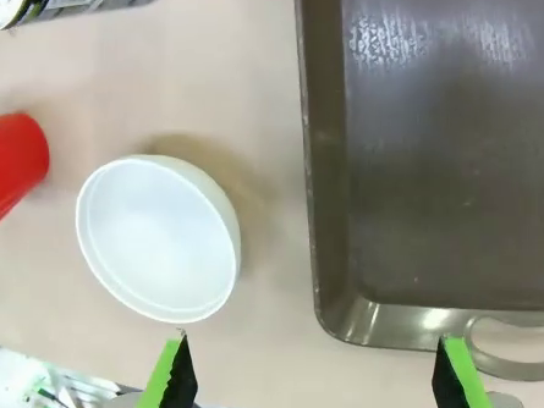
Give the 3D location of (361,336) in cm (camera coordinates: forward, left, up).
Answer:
(27.6, -5.8, -8.6)

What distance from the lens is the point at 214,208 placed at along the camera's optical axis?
242 mm

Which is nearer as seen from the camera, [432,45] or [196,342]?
[432,45]

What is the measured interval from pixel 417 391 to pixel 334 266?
138 mm

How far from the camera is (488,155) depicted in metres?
0.224

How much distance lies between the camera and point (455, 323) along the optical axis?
0.267 m

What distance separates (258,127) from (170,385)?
0.583 feet

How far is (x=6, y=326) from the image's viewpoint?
0.455 m

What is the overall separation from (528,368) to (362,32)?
9.12 inches

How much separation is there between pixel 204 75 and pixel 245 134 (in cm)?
4.4

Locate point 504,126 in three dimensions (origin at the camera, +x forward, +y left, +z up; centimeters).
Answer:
(21.4, -12.5, 4.3)

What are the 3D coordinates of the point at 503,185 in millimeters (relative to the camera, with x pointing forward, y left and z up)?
(227, -130, 12)

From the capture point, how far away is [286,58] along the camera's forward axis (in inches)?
9.46

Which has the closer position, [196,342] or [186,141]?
[186,141]

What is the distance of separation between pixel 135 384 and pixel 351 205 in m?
0.304

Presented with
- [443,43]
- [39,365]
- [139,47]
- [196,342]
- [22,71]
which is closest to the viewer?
[443,43]

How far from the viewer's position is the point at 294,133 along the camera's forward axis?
25.8 centimetres

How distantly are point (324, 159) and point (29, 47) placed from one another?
0.776ft

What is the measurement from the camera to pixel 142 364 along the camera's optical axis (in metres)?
0.394

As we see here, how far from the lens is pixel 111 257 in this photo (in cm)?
30.1

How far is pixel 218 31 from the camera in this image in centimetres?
24.4

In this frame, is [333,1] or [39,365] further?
[39,365]

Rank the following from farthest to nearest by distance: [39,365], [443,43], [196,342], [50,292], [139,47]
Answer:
1. [39,365]
2. [50,292]
3. [196,342]
4. [139,47]
5. [443,43]
